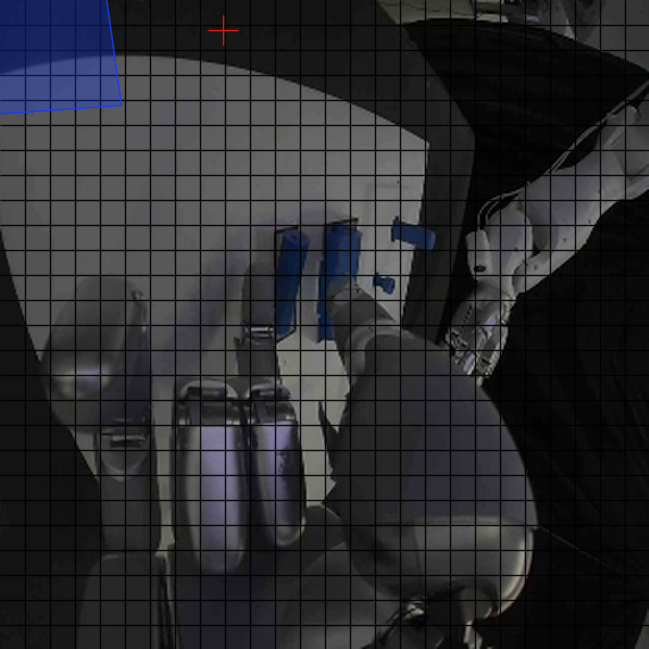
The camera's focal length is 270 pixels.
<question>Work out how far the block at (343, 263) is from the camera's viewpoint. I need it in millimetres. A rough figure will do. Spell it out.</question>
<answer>one hundred seventy-one millimetres</answer>
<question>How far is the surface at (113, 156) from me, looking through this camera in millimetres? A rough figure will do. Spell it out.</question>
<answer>seventy-four millimetres</answer>
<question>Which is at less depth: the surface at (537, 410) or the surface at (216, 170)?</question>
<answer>the surface at (216, 170)</answer>
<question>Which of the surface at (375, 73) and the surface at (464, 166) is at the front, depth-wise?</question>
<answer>the surface at (375, 73)</answer>
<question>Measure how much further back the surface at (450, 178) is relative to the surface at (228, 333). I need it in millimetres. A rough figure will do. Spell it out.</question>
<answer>three hundred eight millimetres</answer>
